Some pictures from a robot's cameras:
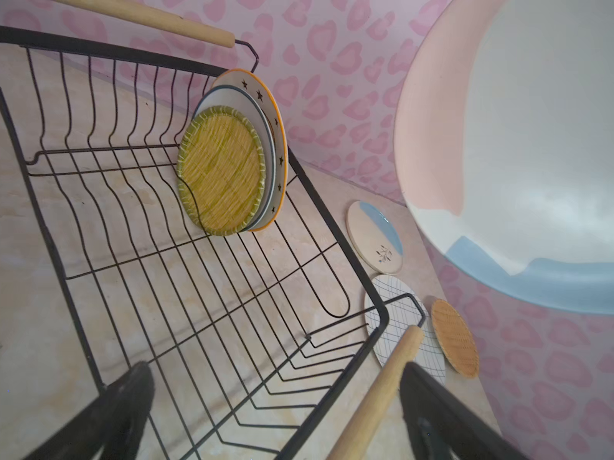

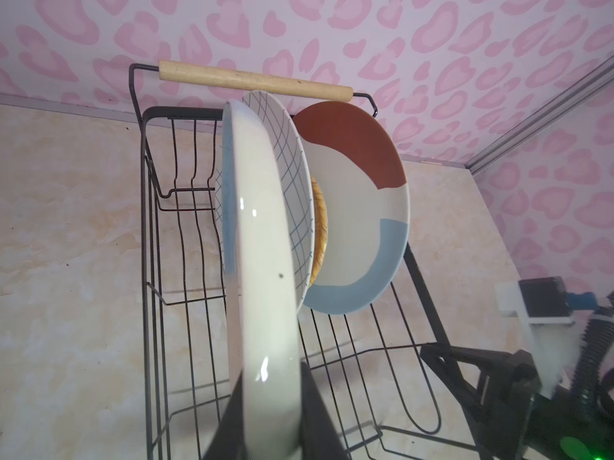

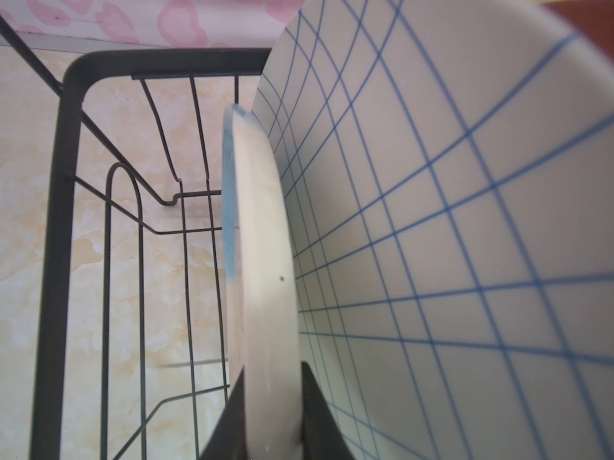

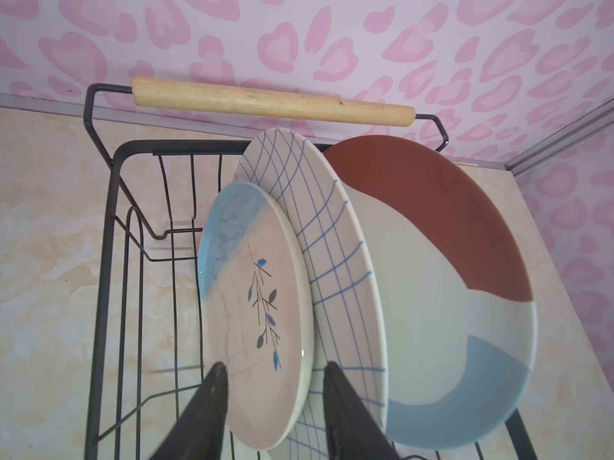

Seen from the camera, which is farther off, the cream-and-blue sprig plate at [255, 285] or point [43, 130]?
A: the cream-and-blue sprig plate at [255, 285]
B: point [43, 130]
B
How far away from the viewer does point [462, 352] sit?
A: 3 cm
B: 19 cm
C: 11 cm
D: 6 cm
B
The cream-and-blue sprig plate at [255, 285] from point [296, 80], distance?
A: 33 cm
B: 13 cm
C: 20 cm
A
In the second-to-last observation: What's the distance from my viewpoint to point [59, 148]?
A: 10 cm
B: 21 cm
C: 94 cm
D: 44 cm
A
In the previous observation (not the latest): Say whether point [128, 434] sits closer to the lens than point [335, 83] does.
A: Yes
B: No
B
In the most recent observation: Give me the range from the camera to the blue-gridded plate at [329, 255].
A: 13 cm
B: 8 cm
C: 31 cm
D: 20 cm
A
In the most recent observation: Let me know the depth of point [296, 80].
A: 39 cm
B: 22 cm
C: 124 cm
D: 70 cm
A
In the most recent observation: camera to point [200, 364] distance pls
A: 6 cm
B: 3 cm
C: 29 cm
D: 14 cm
C
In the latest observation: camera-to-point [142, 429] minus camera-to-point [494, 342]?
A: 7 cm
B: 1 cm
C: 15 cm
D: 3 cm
A
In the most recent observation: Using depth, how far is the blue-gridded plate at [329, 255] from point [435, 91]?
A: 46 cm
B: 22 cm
A
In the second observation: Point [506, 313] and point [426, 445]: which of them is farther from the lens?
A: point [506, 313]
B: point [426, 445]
B
